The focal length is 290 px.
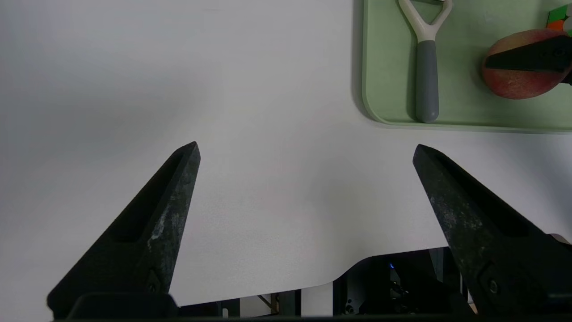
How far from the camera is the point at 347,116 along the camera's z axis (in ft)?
0.963

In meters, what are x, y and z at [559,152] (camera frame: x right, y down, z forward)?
(0.380, -0.015, 0.396)

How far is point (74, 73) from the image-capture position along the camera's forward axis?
221 mm

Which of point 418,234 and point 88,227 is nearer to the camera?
point 88,227

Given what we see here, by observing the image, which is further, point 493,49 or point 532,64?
point 493,49

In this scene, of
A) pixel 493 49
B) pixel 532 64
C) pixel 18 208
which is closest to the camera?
pixel 18 208

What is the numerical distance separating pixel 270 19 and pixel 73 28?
0.518 ft

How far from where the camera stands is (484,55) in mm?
333

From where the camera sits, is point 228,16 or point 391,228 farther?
point 391,228

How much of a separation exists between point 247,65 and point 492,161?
0.322m

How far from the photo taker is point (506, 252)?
0.072 m

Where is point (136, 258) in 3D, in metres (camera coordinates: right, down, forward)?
(-0.036, 0.023, 0.069)

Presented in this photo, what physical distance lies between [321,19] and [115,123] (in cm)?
20.9

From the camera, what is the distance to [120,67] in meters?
0.230

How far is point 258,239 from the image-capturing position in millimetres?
272

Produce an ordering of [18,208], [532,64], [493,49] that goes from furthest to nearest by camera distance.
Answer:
[493,49], [532,64], [18,208]

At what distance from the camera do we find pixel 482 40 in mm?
340

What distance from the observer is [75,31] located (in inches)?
8.63

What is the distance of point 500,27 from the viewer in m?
0.348

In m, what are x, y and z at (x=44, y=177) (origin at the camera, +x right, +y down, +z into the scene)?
(-0.184, 0.011, 0.218)

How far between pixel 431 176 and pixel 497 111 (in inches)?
12.83

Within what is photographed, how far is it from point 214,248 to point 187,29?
192 millimetres

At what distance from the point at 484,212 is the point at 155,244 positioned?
98 mm
